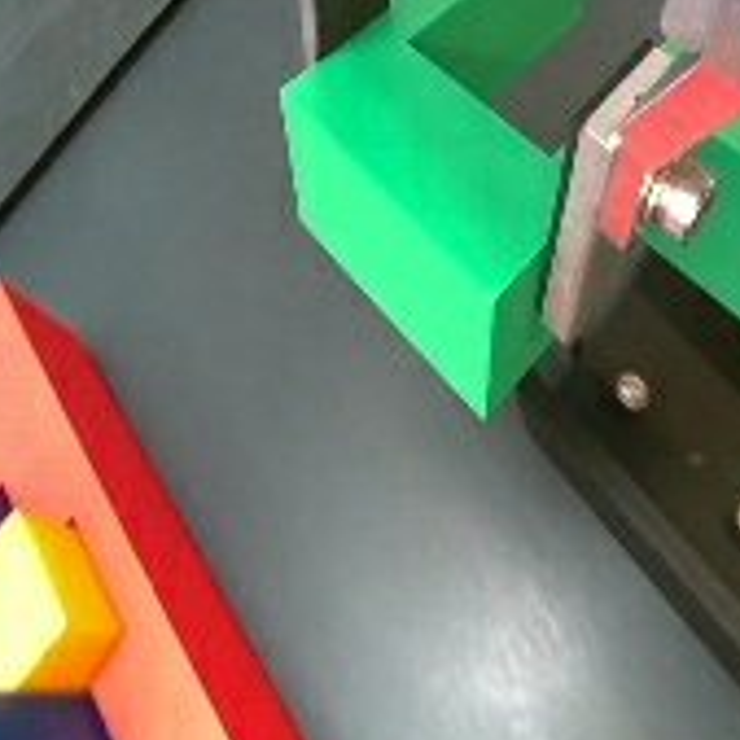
The distance between the camera and the spot at column 313, row 470 comes out to 28.5 centimeters.
Of the spot at column 694, row 286 and the spot at column 361, row 89, the lower depth value goes to the spot at column 361, row 89.
Measured from the camera, the spot at column 483, row 251 is 14.0 centimeters away.
Between the spot at column 729, row 221 and the spot at column 142, row 234, the lens is nearest to the spot at column 729, row 221.
In camera coordinates, the spot at column 575, row 667 has a depth of 23.5 centimeters.
The spot at column 361, row 89 lies at a distance from the spot at column 729, row 221 of about 9.1 centimeters.
